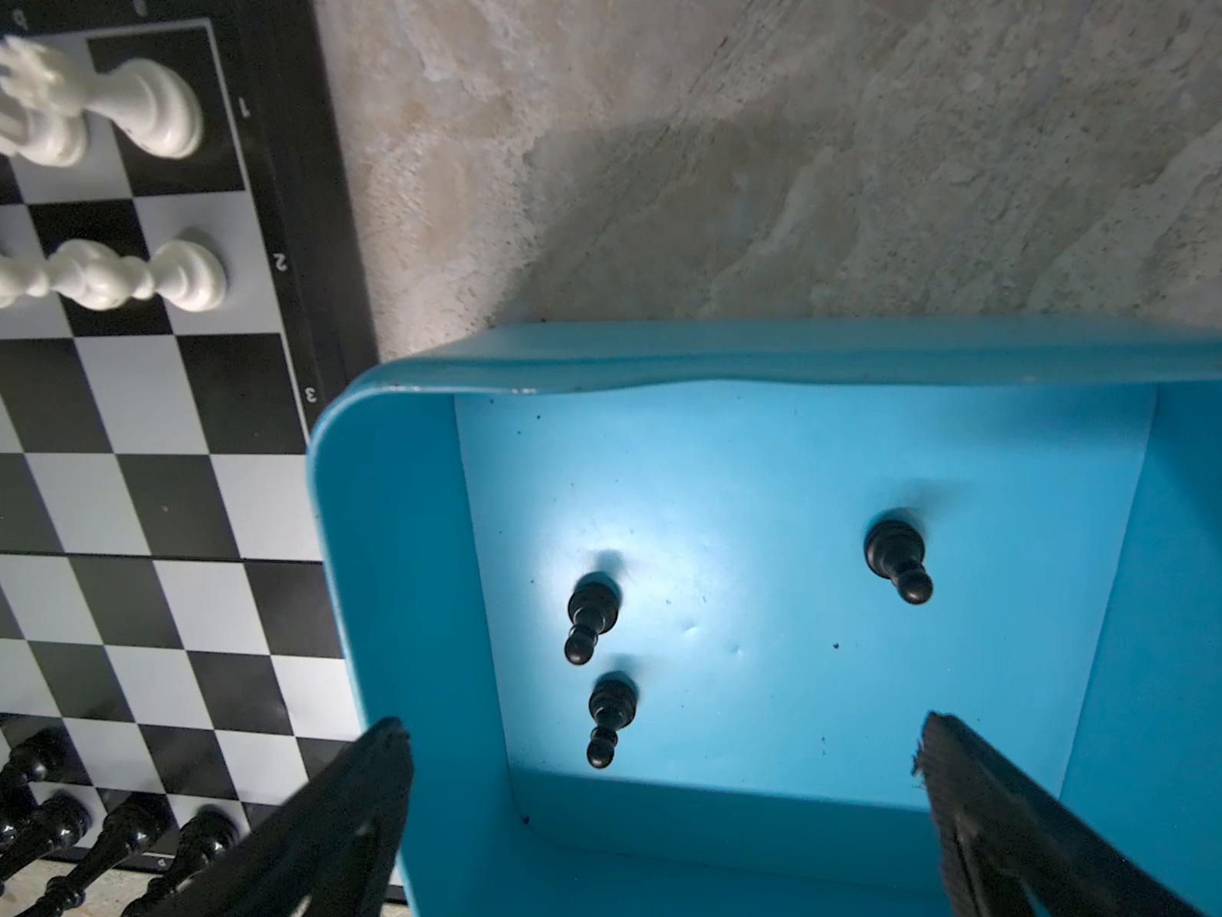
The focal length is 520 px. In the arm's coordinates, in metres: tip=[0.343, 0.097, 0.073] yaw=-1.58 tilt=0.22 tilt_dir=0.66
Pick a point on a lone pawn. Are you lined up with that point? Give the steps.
Lone pawn: at (897, 557)
Spot straight below the gripper: (685, 563)
Offset right in the image ≈ 0.056 m
Offset up in the image ≈ 0.011 m
Image right, in the arm's axes = (cos(yaw), sin(yaw)) = (cos(-1.58), sin(-1.58)) = (-0.009, -1.000)
Image up, in the arm's axes = (-sin(yaw), cos(yaw)) = (1.000, -0.009)
Move = offset right · image right + offset up · image up = 0.056 · (-0.009, -1.000) + 0.011 · (1.000, -0.009) = (0.010, -0.056) m
New position = tip + move = (0.343, 0.097) + (0.010, -0.056) = (0.353, 0.041) m
Distance to move = √(0.010² + (-0.056)²) = 0.057 m
Lined up (within 0.02 m)? 0.057 ≥ 0.02, so no
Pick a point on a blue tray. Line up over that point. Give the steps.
Blue tray: at (402, 557)
Spot straight below the gripper: (685, 563)
Offset right in the image ≈ -0.065 m
Offset up in the image ≈ 0.017 m
Image right, in the arm's axes = (cos(yaw), sin(yaw)) = (cos(-1.58), sin(-1.58)) = (-0.009, -1.000)
Image up, in the arm's axes = (-sin(yaw), cos(yaw)) = (1.000, -0.009)
Move = offset right · image right + offset up · image up = -0.065 · (-0.009, -1.000) + 0.017 · (1.000, -0.009) = (0.018, 0.065) m
New position = tip + move = (0.343, 0.097) + (0.018, 0.065) = (0.361, 0.162) m
Distance to move = √(0.018² + 0.065²) = 0.067 m
Already lined up (within 0.02 m)? 0.067 ≥ 0.02, so no
